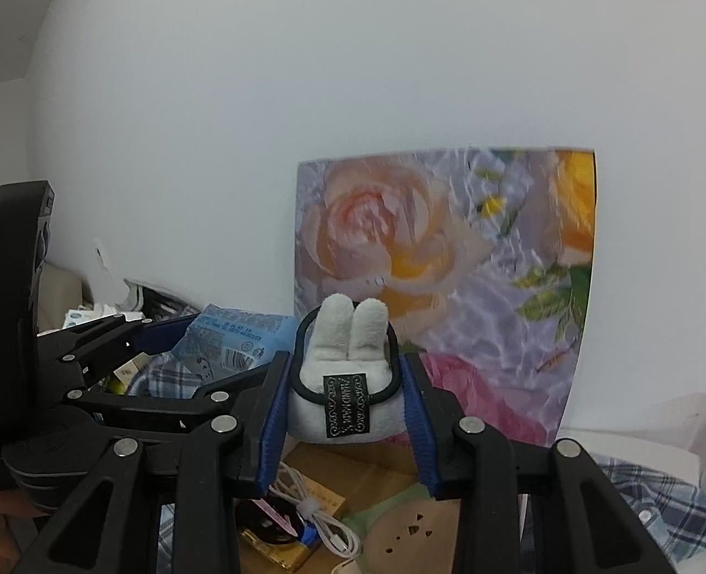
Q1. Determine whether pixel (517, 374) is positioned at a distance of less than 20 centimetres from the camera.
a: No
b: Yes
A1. a: No

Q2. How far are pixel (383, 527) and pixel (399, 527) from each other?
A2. 1.3 centimetres.

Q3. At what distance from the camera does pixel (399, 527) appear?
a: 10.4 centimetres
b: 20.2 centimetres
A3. b: 20.2 centimetres

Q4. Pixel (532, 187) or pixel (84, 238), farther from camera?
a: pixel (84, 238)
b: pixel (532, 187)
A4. a: pixel (84, 238)

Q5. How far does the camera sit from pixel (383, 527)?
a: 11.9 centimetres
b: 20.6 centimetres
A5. b: 20.6 centimetres

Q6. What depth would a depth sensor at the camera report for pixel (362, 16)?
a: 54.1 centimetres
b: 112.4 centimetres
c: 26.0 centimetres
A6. c: 26.0 centimetres

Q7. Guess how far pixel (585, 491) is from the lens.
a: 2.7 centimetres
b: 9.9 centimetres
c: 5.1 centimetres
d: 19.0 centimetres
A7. c: 5.1 centimetres

